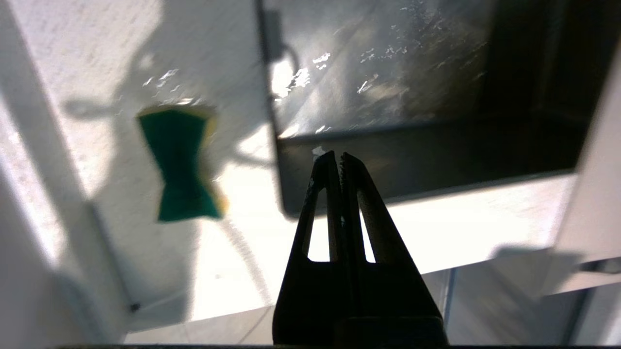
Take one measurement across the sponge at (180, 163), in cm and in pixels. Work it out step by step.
Actual span ≈ 10.1 cm
Endpoints: (174, 105), (186, 219)
Span in the image = sqrt((186 - 174)^2 + (219 - 105)^2) = 115 px
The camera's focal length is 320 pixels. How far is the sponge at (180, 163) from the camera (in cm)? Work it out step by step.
Distance = focal length * actual span / span in the image = 320 * 10.1 / 115 = 28.1 cm
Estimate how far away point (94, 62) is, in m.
0.226
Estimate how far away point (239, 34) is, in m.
0.237
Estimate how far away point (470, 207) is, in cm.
34.4
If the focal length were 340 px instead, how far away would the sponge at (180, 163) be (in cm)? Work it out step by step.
Distance = focal length * actual span / span in the image = 340 * 10.1 / 115 = 29.9 cm
